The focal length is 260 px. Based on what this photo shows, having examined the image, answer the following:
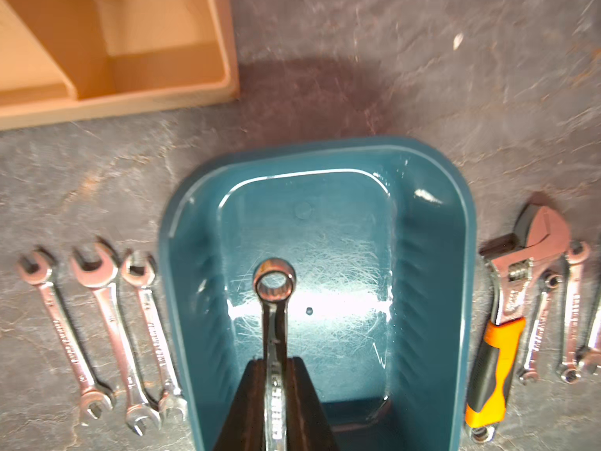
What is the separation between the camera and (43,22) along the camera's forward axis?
0.360 ft

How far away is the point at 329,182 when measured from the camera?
19.4 centimetres

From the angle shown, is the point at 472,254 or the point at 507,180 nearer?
the point at 472,254

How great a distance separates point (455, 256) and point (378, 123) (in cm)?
9.6

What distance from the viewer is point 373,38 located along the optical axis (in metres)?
0.178

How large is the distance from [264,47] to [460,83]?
0.135m

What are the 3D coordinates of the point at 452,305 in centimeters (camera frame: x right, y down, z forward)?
(8.7, 4.4, 16.4)

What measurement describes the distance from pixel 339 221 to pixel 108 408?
26.0 centimetres

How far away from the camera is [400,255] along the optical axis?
8.11 inches

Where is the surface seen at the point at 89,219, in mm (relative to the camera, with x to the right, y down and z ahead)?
(-163, -4, 188)

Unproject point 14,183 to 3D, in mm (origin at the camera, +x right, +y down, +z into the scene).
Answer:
(-214, -30, 176)

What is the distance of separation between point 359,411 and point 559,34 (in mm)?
301

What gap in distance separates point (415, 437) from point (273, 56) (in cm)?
28.8

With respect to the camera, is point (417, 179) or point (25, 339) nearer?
point (417, 179)

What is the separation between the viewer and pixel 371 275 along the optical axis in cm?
21.3

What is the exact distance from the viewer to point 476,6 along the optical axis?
17.9 cm

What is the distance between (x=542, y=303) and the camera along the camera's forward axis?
238mm

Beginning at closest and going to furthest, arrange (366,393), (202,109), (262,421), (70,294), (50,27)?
(262,421)
(50,27)
(202,109)
(70,294)
(366,393)

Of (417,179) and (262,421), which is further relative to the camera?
(417,179)

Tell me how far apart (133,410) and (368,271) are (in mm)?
241

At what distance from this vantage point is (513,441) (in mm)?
273

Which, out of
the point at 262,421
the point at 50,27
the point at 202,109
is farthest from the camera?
the point at 202,109

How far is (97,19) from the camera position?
14.7 centimetres
